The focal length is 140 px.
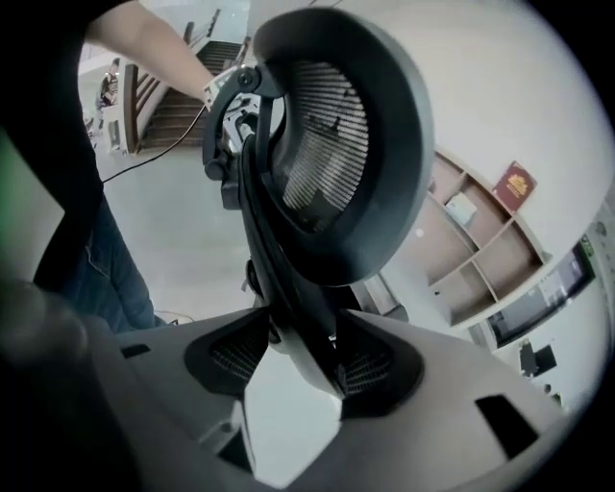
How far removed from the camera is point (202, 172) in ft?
4.791

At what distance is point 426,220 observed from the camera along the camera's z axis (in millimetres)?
752
